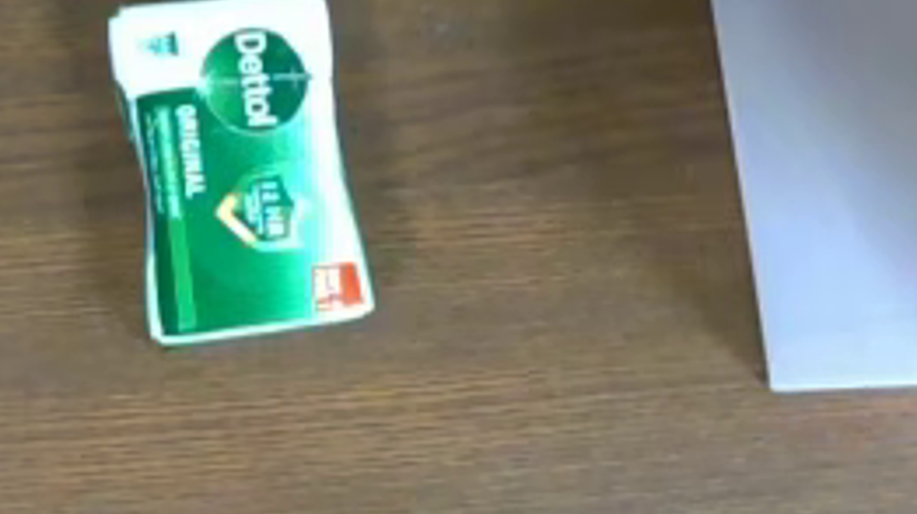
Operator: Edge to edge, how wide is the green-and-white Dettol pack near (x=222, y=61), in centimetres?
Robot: 5 centimetres
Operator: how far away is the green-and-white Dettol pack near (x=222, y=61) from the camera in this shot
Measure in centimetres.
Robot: 29 centimetres
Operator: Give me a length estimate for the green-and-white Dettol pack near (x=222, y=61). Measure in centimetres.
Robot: 8 centimetres
